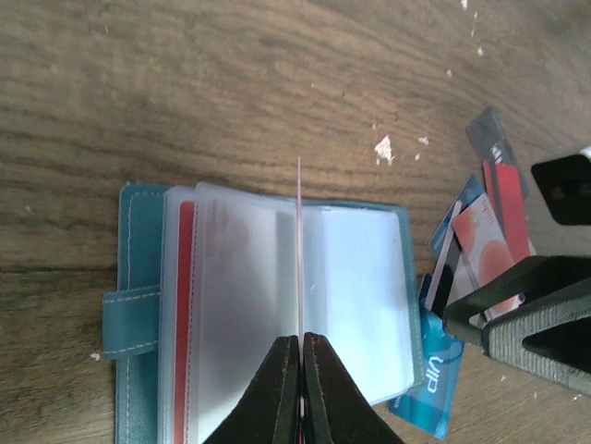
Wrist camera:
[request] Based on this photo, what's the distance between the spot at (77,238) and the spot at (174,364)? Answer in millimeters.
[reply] 57
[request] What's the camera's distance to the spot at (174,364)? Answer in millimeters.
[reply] 118
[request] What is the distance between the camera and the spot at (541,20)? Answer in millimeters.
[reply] 407
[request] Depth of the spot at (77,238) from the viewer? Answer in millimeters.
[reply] 127
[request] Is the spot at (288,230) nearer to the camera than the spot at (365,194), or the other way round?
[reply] spot at (288,230)
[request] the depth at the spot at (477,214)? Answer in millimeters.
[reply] 267
